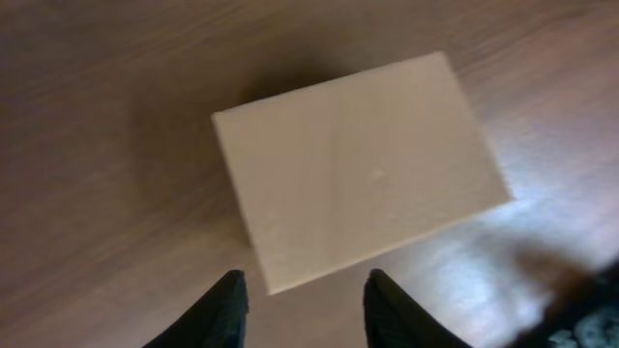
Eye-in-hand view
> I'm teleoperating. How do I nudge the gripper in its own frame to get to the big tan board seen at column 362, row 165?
38 millimeters right, 24 millimeters down and 141 millimeters forward
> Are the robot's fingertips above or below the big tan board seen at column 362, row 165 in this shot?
below
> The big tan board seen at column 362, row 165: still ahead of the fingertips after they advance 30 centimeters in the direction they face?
no
